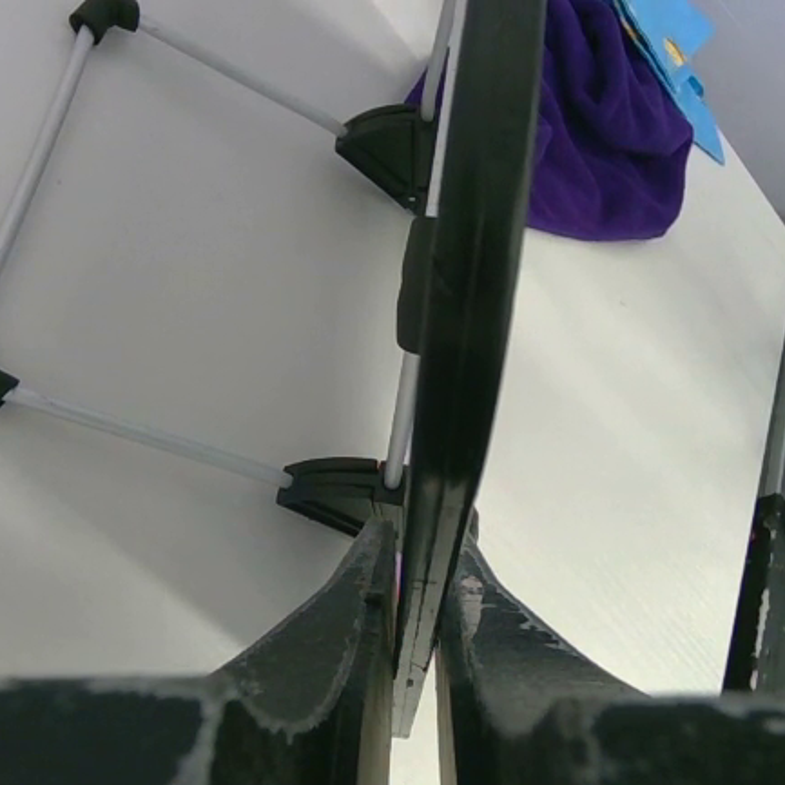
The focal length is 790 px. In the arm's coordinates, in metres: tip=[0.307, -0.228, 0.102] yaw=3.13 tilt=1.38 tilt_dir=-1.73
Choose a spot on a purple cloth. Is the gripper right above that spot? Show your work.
Purple cloth: at (617, 135)
Going straight down, the gripper lands at: (203, 629)
Error right in the image ≈ 0.201 m
Error up in the image ≈ 0.298 m
Image right, in the arm's axes = (cos(yaw), sin(yaw)) = (cos(3.13), sin(3.13)) = (-1.000, 0.012)
Image up, in the arm's axes = (-sin(yaw), cos(yaw)) = (-0.012, -1.000)
Move = error right × image right + error up × image up = 0.201 × (-1.000, 0.012) + 0.298 × (-0.012, -1.000) = (-0.205, -0.296) m
Goal = tip + move = (0.307, -0.228) + (-0.205, -0.296) = (0.102, -0.524) m
Length of the move = √((-0.205)² + (-0.296)²) = 0.360 m
Lined up (within 0.02 m)? 0.360 ≥ 0.02, so no
